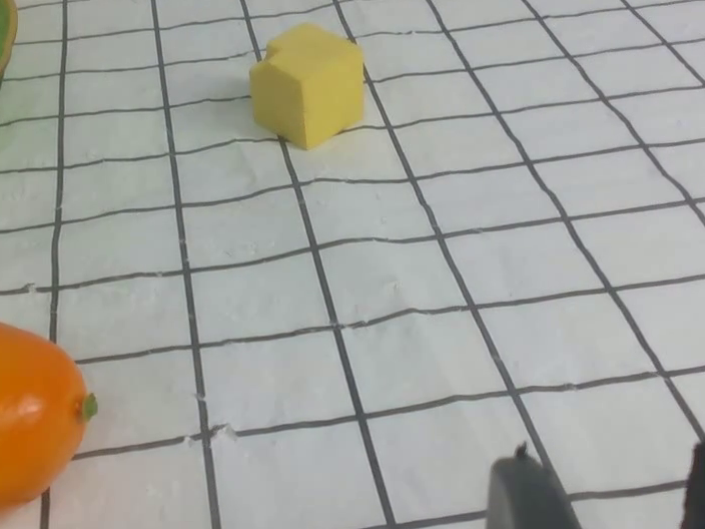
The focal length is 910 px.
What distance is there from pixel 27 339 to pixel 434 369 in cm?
12.5

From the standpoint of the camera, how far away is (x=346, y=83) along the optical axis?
0.382m

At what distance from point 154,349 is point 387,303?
0.081 m

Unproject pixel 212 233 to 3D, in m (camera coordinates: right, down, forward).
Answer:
(-0.053, -0.012, 0.345)

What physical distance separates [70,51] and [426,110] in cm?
18.9

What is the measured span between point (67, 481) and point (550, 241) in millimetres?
189

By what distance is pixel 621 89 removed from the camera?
1.386 ft

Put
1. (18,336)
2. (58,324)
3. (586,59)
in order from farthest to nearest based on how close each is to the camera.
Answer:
1. (586,59)
2. (58,324)
3. (18,336)

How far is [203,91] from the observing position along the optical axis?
0.428 m

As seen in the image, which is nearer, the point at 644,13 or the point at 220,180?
the point at 220,180

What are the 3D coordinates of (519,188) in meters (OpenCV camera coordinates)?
(0.065, -0.029, 0.365)

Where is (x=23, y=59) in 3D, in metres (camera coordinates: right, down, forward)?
(-0.168, -0.105, 0.457)

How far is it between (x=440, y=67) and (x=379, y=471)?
0.239m

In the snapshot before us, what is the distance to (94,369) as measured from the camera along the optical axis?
290mm

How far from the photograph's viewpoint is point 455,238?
0.342 meters

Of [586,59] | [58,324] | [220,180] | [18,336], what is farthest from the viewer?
[586,59]

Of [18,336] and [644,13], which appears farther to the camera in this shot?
[644,13]

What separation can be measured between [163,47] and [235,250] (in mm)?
174

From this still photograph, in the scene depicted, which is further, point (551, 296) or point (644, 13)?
point (644, 13)

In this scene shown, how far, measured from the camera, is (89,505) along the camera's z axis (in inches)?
9.82

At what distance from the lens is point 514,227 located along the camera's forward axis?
34.6 cm

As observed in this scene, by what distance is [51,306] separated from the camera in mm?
314

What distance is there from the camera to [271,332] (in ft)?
0.996
